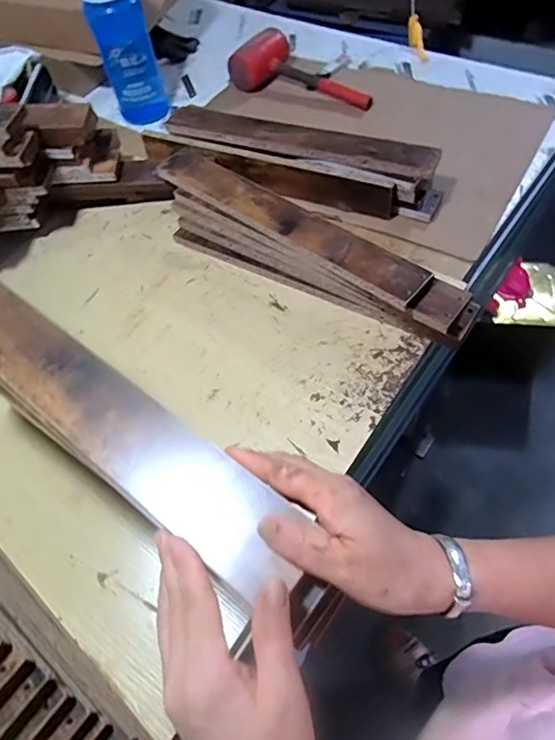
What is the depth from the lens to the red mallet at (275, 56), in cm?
103.3
